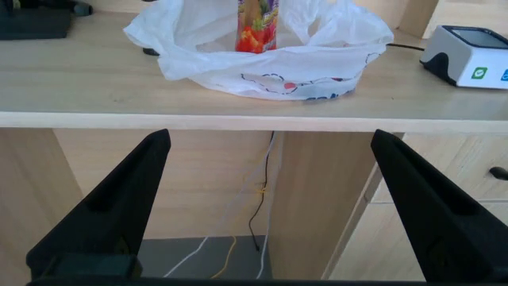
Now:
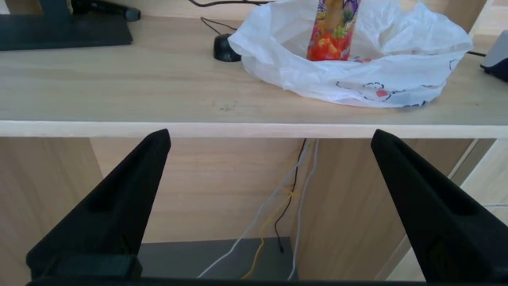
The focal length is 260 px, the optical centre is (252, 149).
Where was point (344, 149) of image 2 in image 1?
[300, 146]
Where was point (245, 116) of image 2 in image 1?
[139, 107]
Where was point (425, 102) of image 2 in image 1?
[334, 95]
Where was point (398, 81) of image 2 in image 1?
[301, 73]
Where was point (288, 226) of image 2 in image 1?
[263, 225]
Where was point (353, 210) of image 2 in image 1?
[307, 207]
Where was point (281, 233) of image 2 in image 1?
[256, 231]
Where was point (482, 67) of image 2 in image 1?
[420, 62]
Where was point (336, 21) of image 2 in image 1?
[254, 14]
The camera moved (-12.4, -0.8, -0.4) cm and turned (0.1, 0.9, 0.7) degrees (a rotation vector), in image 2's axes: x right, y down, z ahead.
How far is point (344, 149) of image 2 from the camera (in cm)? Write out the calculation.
In image 1: (300, 146)
Lens distortion: small
With the camera's turn undone = (300, 146) rotated by (-0.1, -0.9, -0.7) degrees = (296, 146)
Shift in x = 296 - 344 = -48 px
Pixels from centre = 296 - 252 = 44 px
Depth = (focal length * move right - pixels from centre * move ahead) / shift = (260 * (-12.4) - 44 * (-0.4)) / (-48) = (-3224 - (-17.6)) / (-48) = -3206.4 / (-48) = 66.8 cm
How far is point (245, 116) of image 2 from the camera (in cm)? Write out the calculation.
In image 1: (139, 107)
Lens distortion: small
With the camera's turn undone = (139, 107) rotated by (-0.1, -0.9, -0.7) degrees = (134, 109)
Shift in x = 134 - 245 = -111 px
Pixels from centre = 134 - 252 = -118 px
Depth = (focal length * move right - pixels from centre * move ahead) / shift = (260 * (-12.4) - (-118) * (-0.4)) / (-111) = (-3224 - 47.2) / (-111) = -3271.2 / (-111) = 29.5 cm
